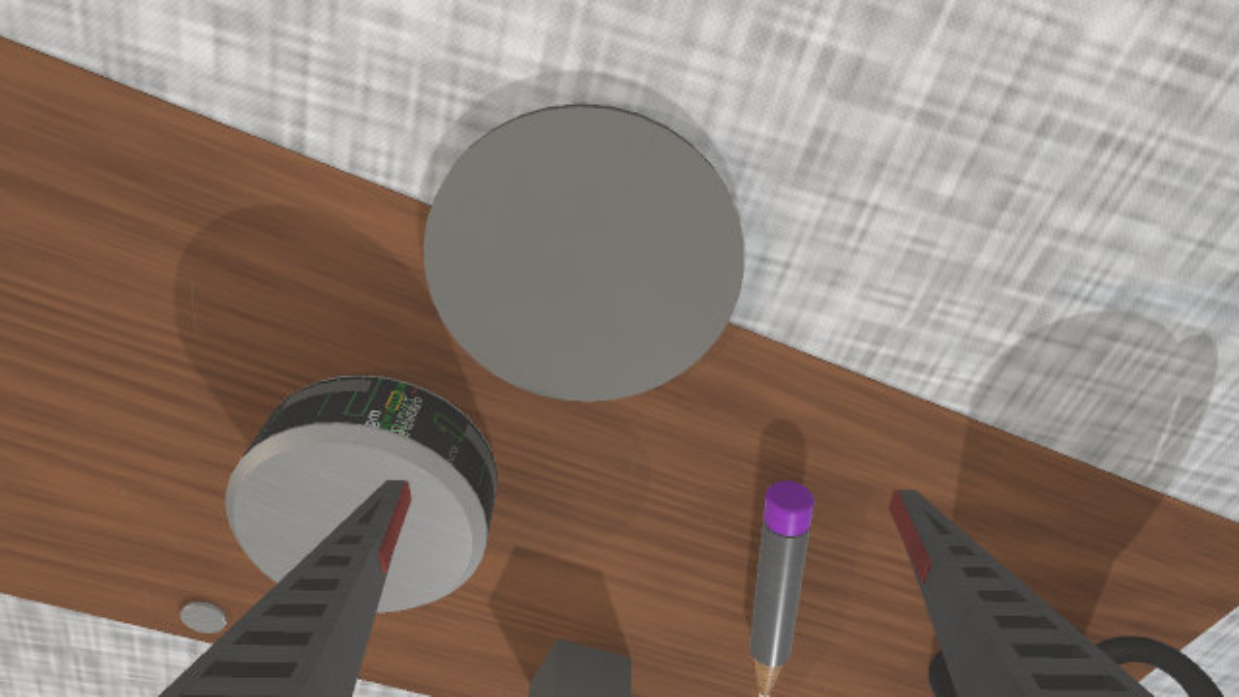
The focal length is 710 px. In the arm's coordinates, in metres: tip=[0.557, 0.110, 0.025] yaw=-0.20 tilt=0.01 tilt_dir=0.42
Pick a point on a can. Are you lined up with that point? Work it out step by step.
Can: pixel (347, 461)
Where the gripper would land: (636, 278)
Offset right in the image ≈ -0.087 m
Offset up in the image ≈ -0.048 m
Image right, in the arm's axes = (cos(yaw), sin(yaw)) = (cos(-0.20), sin(-0.20)) = (0.980, -0.199)
Image up, in the arm's axes = (-sin(yaw), cos(yaw)) = (0.199, 0.980)
Move = offset right × image right + offset up × image up = -0.087 × (0.980, -0.199) + (-0.048) × (0.199, 0.980) = (-0.095, -0.030) m
New position = tip + move = (0.557, 0.110) + (-0.095, -0.030) = (0.462, 0.080) m
Distance to move = √((-0.095)² + (-0.030)²) = 0.100 m
Lined up (within 0.02 m)? 0.100 ≥ 0.02, so no
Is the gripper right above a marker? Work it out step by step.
Marker: pixel (779, 577)
Where the gripper would land: (636, 278)
Offset right in the image ≈ 0.059 m
Offset up in the image ≈ -0.120 m
Image right, in the arm's axes = (cos(yaw), sin(yaw)) = (cos(-0.20), sin(-0.20)) = (0.980, -0.199)
Image up, in the arm's axes = (-sin(yaw), cos(yaw)) = (0.199, 0.980)
Move = offset right × image right + offset up × image up = 0.059 × (0.980, -0.199) + (-0.120) × (0.199, 0.980) = (0.034, -0.129) m
New position = tip + move = (0.557, 0.110) + (0.034, -0.129) = (0.591, -0.019) m
Distance to move = √(0.034² + (-0.129)²) = 0.133 m
Lined up (within 0.02 m)? 0.133 ≥ 0.02, so no
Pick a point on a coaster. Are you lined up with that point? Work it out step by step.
Coaster: pixel (583, 252)
Where the gripper would land: (636, 278)
Offset right in the image ≈ -0.016 m
Offset up in the image ≈ 0.008 m
Image right, in the arm's axes = (cos(yaw), sin(yaw)) = (cos(-0.20), sin(-0.20)) = (0.980, -0.199)
Image up, in the arm's axes = (-sin(yaw), cos(yaw)) = (0.199, 0.980)
Move = offset right × image right + offset up × image up = -0.016 × (0.980, -0.199) + 0.008 × (0.199, 0.980) = (-0.014, 0.011) m
New position = tip + move = (0.557, 0.110) + (-0.014, 0.011) = (0.543, 0.121) m
Distance to move = √((-0.014)² + 0.011²) = 0.018 m
Lined up (within 0.02 m)? 0.018 < 0.02, so yes
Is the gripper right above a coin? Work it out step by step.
Coin: pixel (204, 616)
Where the gripper would land: (636, 278)
Offset right in the image ≈ -0.178 m
Offset up in the image ≈ -0.163 m
Image right, in the arm's axes = (cos(yaw), sin(yaw)) = (cos(-0.20), sin(-0.20)) = (0.980, -0.199)
Image up, in the arm's axes = (-sin(yaw), cos(yaw)) = (0.199, 0.980)
Move = offset right × image right + offset up × image up = -0.178 × (0.980, -0.199) + (-0.163) × (0.199, 0.980) = (-0.207, -0.124) m
New position = tip + move = (0.557, 0.110) + (-0.207, -0.124) = (0.350, -0.014) m
Distance to move = √((-0.207)² + (-0.124)²) = 0.241 m
Lined up (within 0.02 m)? 0.241 ≥ 0.02, so no
